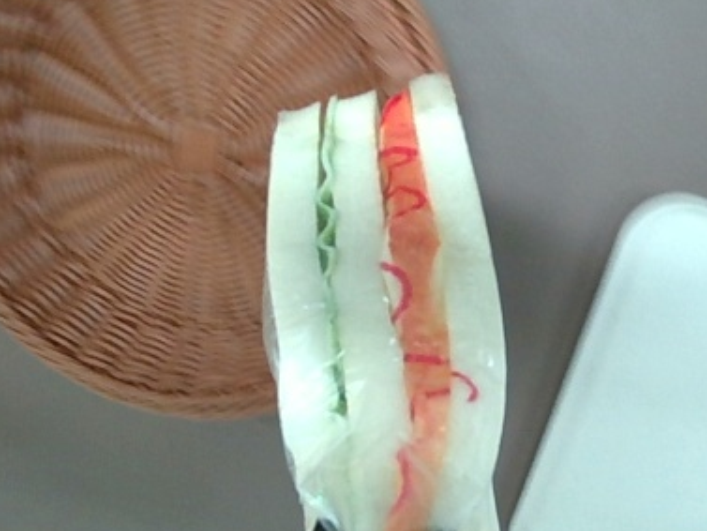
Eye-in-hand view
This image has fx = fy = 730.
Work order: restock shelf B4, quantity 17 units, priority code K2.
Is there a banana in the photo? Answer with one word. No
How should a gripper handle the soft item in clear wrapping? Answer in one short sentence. Grip it gently so the bread and filling don't get squashed.
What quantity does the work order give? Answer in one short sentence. The work order gives a quantity of 17 units.
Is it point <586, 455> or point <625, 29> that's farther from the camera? Point <586, 455>.
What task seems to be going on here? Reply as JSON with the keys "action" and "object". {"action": "holding or moving", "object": "wrapped sandwich"}
